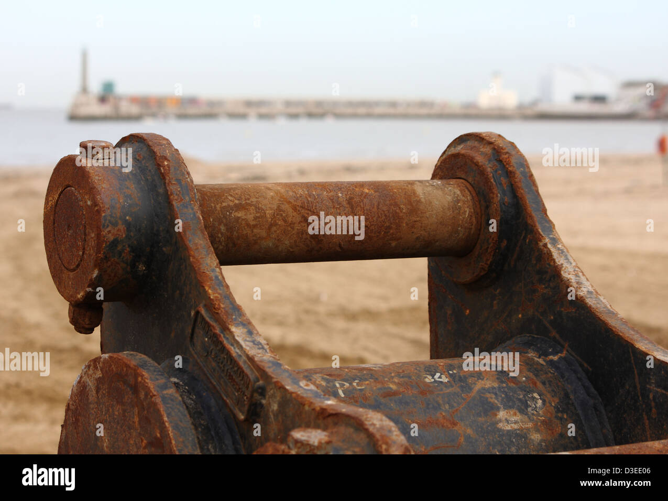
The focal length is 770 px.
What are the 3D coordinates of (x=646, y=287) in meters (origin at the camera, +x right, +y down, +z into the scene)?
(3.55, 0.42, 8.70)

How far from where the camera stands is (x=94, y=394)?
191 cm

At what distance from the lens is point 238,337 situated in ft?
5.49

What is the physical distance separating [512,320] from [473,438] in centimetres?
55

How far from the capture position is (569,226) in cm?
1288

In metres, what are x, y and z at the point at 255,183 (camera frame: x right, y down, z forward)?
(-0.24, -0.20, 2.35)

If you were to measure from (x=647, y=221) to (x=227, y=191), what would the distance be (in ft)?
40.7

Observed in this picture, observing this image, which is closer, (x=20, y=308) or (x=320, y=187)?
(x=320, y=187)

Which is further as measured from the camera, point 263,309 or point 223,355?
point 263,309

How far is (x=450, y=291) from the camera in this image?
258 centimetres

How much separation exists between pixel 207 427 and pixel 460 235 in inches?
42.6

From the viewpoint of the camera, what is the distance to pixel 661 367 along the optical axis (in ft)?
6.28

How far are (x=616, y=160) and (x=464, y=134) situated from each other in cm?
2777

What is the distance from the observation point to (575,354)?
6.97ft

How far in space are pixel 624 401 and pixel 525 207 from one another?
2.03 ft

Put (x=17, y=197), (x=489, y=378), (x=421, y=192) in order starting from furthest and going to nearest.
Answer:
(x=17, y=197)
(x=421, y=192)
(x=489, y=378)

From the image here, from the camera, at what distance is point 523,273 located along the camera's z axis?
7.47 feet

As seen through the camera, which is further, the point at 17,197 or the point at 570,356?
the point at 17,197

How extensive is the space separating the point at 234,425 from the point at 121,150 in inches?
30.8

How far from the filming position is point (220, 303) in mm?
1717

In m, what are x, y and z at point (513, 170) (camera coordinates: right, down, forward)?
(0.54, -0.24, 2.31)

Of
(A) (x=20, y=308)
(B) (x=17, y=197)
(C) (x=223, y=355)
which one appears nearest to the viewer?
(C) (x=223, y=355)

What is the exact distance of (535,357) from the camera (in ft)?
7.10
